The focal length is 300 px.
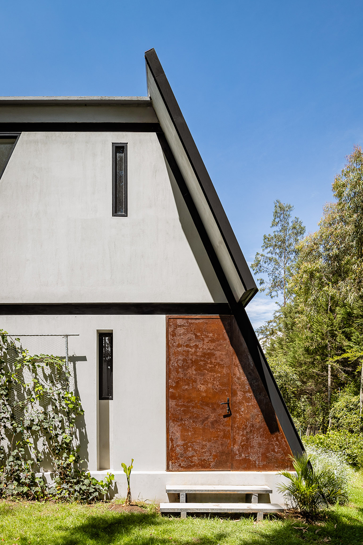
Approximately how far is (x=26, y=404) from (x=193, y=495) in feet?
8.70

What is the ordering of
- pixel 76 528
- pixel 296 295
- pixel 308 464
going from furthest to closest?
pixel 296 295, pixel 308 464, pixel 76 528

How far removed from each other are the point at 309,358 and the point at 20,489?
1388cm

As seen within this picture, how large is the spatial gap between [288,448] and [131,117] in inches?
217

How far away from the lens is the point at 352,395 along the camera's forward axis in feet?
36.8

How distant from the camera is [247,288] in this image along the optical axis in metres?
3.58

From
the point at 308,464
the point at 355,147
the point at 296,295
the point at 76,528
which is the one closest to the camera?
the point at 76,528

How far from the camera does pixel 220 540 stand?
319cm

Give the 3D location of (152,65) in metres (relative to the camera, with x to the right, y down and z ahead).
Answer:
(-0.37, -2.66, 3.91)

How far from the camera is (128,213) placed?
4727 millimetres

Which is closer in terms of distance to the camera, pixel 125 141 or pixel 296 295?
pixel 125 141

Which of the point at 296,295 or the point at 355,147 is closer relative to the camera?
the point at 355,147

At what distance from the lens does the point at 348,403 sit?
10.6m

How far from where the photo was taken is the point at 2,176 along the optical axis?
4.73m

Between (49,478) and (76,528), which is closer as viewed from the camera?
(76,528)

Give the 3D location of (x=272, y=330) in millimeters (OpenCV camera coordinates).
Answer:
(7279, 4605, 24250)

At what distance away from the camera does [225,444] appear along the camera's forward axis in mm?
4273

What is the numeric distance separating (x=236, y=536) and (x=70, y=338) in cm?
315

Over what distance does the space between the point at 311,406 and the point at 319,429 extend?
1576mm

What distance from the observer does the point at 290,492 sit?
3990mm

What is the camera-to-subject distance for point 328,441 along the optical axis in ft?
25.2

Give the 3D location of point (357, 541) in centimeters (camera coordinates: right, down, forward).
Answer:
(192, 293, 331)

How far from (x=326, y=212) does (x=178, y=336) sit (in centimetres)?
1145
